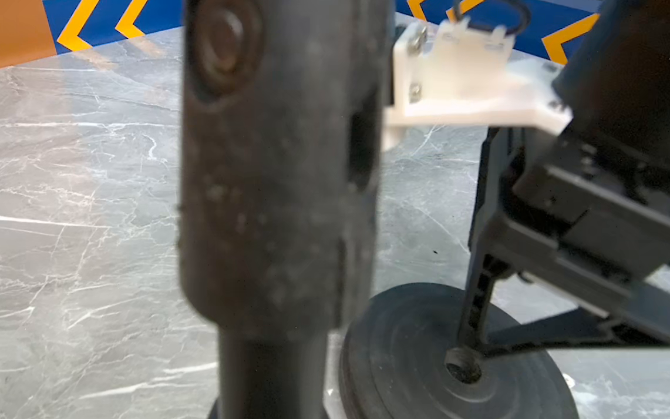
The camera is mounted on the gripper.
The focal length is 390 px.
Operator: Checking: how far is the spot at column 402, row 90 from my camera right now? [centimetres] Reply in plain English.
Robot: Depth: 16.0 cm.
Operator: Is the spot at column 525, row 74 located more distant from the camera compared to the spot at column 664, row 109?
Robot: Yes
Operator: Which one is closer to the lens, the spot at column 404, row 219 or the spot at column 661, row 13, in this image? Reply in plain English.
Robot: I'd say the spot at column 661, row 13.
Operator: How far does the spot at column 46, row 371 lie from the point of view of this shot? [centimetres] Reply in plain English.
Robot: Depth: 18.7 cm.
Operator: How far into the scene is the spot at column 528, row 269, counting from the camera? [centimetres] Reply in plain English.
Robot: Looks like 14.7 cm.
